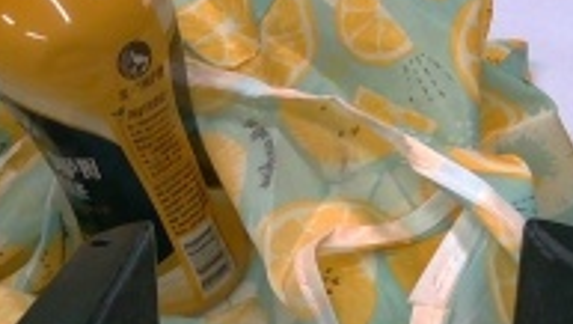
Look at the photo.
Question: Of the two, the spot at [366, 289] and the spot at [227, 260], which one is farther back?
Answer: The spot at [227, 260]

Question: Of the two, the spot at [114, 102] and the crumpled lemon-print cloth bag near [351, 43], which one is farther back?
Answer: The crumpled lemon-print cloth bag near [351, 43]

Question: Of the two, the spot at [176, 188] and the spot at [34, 170], which one is farther back?
Answer: The spot at [34, 170]

Question: Less than 30 cm between the lens and the spot at [108, 126]?
Answer: Yes

